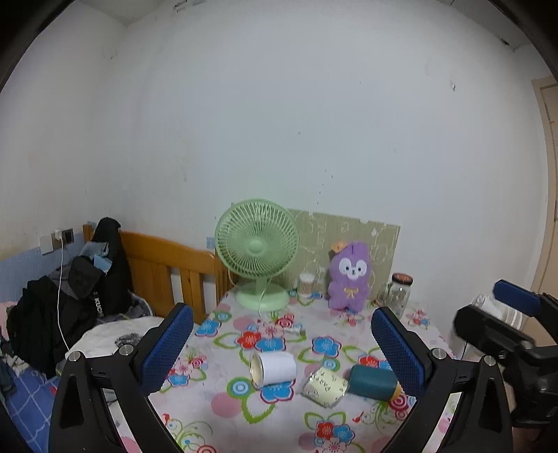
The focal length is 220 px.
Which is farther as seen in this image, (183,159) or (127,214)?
(127,214)

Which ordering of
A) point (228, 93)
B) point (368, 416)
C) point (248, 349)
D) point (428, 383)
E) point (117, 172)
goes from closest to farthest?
point (428, 383) < point (368, 416) < point (248, 349) < point (228, 93) < point (117, 172)

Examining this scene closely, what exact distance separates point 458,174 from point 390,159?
309mm

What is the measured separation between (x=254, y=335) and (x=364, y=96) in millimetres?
823

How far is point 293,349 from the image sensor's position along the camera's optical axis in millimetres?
464

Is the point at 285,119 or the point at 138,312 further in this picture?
the point at 138,312

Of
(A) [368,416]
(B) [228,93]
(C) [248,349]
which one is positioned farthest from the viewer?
(B) [228,93]

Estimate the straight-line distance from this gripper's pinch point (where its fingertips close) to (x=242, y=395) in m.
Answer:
0.320

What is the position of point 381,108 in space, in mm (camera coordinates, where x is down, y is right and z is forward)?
(-467, 348, 574)

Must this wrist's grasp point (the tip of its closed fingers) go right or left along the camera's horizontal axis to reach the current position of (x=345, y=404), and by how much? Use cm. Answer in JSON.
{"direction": "right", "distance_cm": 12.2}

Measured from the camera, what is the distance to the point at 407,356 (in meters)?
0.068

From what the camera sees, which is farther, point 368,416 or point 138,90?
point 138,90

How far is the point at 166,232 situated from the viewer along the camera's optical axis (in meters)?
0.795

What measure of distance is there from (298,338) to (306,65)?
0.882 m

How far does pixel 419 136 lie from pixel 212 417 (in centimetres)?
96.1

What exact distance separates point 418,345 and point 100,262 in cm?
105.4

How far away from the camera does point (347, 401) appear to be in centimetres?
31.5

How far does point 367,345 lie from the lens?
1.582 ft

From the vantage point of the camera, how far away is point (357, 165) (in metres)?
0.641

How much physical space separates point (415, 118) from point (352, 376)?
813mm

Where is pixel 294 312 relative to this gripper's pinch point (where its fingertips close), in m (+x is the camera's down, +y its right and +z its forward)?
(0.174, 0.041, 0.496)

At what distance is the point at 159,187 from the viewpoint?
0.755 meters

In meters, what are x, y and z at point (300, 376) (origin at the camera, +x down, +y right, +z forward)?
(0.276, 0.041, 0.381)

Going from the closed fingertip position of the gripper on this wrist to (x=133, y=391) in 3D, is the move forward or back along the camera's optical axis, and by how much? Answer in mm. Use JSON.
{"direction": "back", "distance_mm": 87}

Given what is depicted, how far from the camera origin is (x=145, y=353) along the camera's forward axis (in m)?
0.062

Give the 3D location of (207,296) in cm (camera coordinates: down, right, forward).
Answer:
(21.5, -30.1, 82.4)

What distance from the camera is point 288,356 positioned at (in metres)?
0.367
